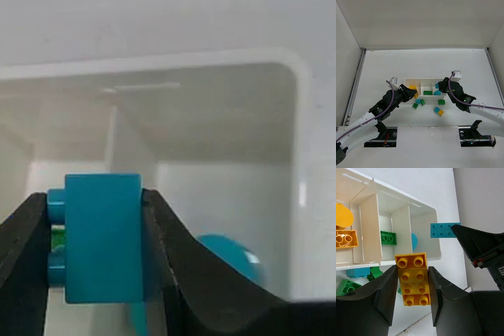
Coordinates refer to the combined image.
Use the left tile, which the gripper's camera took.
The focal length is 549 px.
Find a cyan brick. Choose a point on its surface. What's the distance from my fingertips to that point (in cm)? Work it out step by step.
Where the fingertips would meet: at (97, 204), depth ≈ 14.9 cm
Cyan brick: at (104, 236), depth ≈ 13.3 cm
Forward = object depth − fingertip depth = 13.3 − 14.9 = -1.6 cm
Right of the fingertips ≈ 0.2 cm
Down from the fingertips ≈ 0.6 cm
Total distance = √(forward² + right² + down²) = √((-1.6)² + 0.2² + 0.6²) = 1.7 cm
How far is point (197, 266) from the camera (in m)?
0.09
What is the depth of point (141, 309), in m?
0.25
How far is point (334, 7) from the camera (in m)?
0.30
